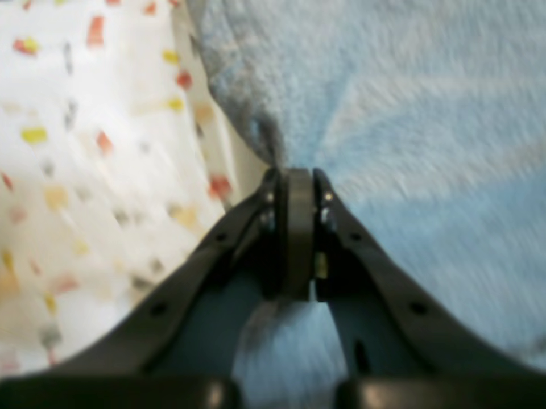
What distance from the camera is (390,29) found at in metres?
0.159

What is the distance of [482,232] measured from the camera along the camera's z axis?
148 millimetres

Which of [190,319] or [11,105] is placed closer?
[190,319]

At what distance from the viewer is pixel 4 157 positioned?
160mm

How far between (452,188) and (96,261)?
184 mm

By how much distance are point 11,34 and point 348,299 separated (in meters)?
0.202

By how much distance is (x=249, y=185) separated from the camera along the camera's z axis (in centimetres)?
16.5

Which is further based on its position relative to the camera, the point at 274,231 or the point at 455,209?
the point at 455,209

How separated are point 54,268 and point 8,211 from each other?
3.6 cm

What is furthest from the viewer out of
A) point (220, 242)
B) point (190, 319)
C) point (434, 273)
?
point (434, 273)

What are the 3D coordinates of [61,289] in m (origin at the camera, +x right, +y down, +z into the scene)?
(-0.108, 0.043, 0.163)

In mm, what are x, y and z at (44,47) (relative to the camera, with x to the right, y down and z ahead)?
(-114, -79, 161)

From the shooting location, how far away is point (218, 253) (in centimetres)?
8.1

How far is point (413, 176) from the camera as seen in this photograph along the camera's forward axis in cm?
14.7

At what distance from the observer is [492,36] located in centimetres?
16.0

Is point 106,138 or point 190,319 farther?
point 106,138

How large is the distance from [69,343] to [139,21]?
0.170 m

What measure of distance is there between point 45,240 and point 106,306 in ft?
0.148

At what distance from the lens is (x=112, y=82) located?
16.3 cm

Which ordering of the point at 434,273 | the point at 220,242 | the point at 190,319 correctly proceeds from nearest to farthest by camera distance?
the point at 190,319
the point at 220,242
the point at 434,273

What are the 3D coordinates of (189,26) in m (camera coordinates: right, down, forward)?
(-0.044, -0.094, 0.166)

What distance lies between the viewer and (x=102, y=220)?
0.536 feet
